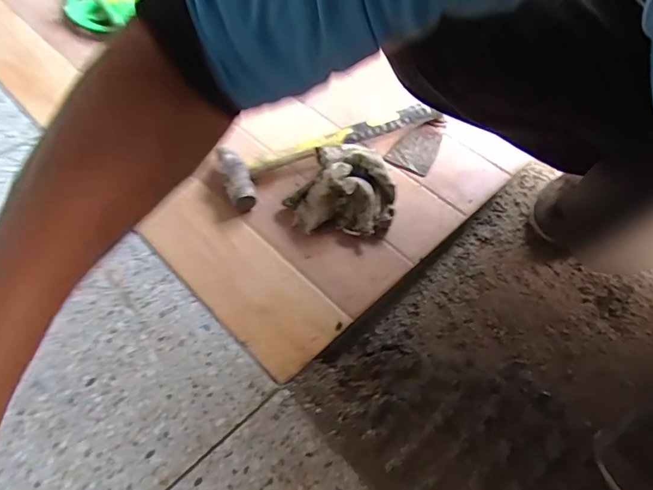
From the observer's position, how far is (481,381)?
1.521ft

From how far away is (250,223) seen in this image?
1.850ft

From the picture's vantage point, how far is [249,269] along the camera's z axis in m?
0.534

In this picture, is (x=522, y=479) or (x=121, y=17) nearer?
(x=522, y=479)

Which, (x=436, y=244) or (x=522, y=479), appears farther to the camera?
(x=436, y=244)

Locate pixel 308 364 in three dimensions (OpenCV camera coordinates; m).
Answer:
(-0.017, 0.119, 0.463)

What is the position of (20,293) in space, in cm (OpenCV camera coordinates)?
(-17.7, 2.8, 28.1)

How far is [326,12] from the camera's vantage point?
0.237m

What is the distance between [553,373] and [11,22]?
96.8 centimetres

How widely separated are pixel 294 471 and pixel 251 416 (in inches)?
2.50

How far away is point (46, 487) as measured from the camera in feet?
1.322

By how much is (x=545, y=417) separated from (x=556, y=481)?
5.6 cm

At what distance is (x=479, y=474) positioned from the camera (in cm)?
40.6

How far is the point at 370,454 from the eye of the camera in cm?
41.2

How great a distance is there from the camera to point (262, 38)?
25.8 cm

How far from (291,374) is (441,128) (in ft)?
1.328

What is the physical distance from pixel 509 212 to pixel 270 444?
412 millimetres

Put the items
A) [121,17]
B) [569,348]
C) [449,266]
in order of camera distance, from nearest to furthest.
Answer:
[569,348] → [449,266] → [121,17]

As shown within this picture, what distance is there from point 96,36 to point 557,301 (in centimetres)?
79.5

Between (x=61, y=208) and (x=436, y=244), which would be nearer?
(x=61, y=208)

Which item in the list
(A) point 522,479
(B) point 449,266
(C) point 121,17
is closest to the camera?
(A) point 522,479

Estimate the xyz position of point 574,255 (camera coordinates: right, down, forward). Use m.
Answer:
(0.310, 0.013, 0.559)

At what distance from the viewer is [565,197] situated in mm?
563
